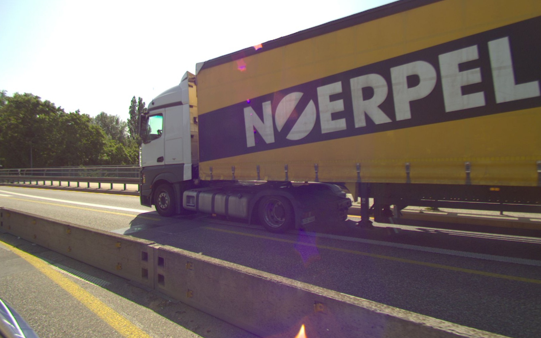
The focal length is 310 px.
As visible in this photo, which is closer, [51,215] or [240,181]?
[240,181]

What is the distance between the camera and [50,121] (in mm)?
32988

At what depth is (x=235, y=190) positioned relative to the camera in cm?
728

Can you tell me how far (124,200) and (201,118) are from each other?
679cm

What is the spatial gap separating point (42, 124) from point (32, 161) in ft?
15.4

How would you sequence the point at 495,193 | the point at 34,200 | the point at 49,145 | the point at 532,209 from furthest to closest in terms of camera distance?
1. the point at 49,145
2. the point at 34,200
3. the point at 532,209
4. the point at 495,193

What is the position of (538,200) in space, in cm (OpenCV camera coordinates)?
(360, 41, 437)

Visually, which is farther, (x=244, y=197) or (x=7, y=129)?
(x=7, y=129)

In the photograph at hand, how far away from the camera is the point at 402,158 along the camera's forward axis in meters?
5.02

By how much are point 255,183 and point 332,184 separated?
2.12m

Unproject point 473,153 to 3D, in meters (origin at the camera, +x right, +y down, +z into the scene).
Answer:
(2.88, -0.21, 4.53)

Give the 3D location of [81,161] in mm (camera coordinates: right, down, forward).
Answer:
(-20315, -778, 32661)

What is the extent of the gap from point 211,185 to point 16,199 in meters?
11.4

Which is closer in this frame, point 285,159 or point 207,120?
point 285,159

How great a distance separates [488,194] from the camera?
4.69 m

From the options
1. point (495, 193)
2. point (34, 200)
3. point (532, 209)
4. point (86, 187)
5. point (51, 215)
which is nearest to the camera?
point (495, 193)

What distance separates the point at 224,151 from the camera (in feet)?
23.4

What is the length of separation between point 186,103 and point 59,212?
537 cm

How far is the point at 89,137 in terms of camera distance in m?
34.8

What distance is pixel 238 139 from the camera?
22.3 feet

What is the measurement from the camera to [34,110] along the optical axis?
116 ft

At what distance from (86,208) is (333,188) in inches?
321

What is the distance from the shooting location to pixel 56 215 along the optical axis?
29.1 feet
